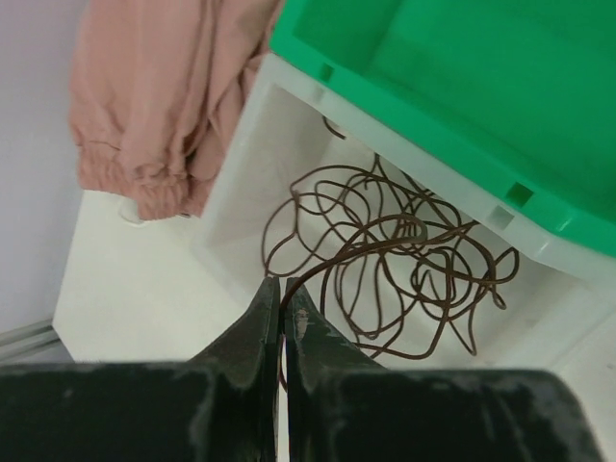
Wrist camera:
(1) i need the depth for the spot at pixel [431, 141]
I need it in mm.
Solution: 154 millimetres
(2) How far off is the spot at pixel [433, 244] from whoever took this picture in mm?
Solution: 233 millimetres
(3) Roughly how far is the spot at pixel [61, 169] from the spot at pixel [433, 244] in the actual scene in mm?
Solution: 409 millimetres
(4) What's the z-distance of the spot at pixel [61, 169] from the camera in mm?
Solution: 445 millimetres
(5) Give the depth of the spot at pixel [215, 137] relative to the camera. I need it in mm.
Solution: 278 millimetres
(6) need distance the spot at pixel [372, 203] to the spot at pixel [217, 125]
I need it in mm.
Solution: 109 millimetres
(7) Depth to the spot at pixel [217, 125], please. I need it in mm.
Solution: 261 millimetres
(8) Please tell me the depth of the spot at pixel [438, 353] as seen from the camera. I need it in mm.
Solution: 234 millimetres
